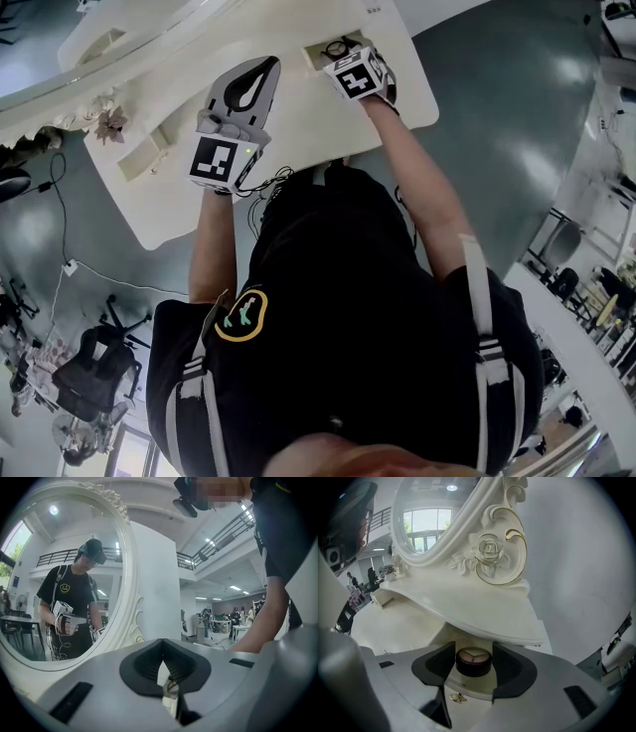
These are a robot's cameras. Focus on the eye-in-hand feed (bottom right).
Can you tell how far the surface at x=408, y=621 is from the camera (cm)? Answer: ~19.9 cm
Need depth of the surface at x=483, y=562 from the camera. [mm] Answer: ~155 mm
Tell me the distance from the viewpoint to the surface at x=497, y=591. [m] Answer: ~0.195 m
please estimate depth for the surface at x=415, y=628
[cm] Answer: ~18.7 cm
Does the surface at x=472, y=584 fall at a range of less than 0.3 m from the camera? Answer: yes
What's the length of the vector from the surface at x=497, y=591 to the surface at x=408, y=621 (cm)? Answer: ~30.2 cm
